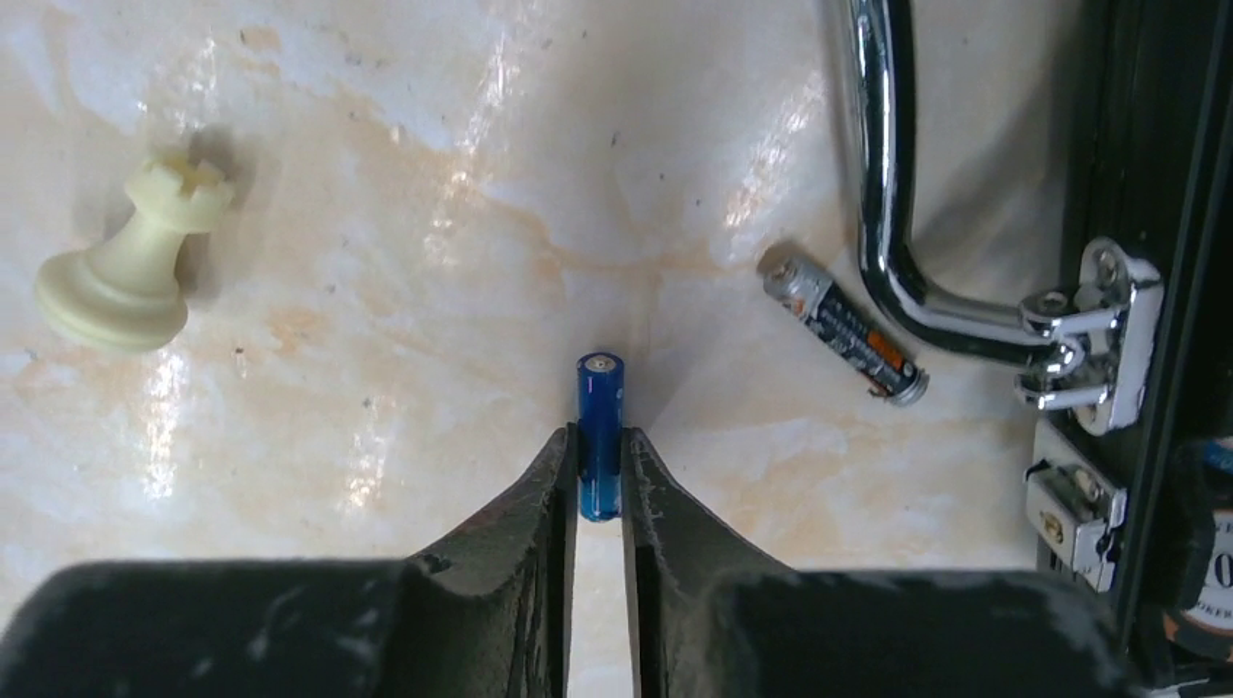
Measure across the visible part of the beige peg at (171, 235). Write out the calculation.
True size ~ 3.9 cm
Edges: (73, 336), (226, 181)
Size in pixels = sqrt((226 - 73)**2 + (336 - 181)**2) = 218 px
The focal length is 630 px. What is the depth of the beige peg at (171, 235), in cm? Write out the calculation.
Depth = focal length * true size / size in pixels = 630 * 3.9 / 218 = 11.3 cm
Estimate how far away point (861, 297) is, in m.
0.13
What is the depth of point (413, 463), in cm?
16.0
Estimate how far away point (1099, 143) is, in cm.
9.8
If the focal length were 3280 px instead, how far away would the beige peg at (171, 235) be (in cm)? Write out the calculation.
Depth = focal length * true size / size in pixels = 3280 * 3.9 / 218 = 58.7 cm
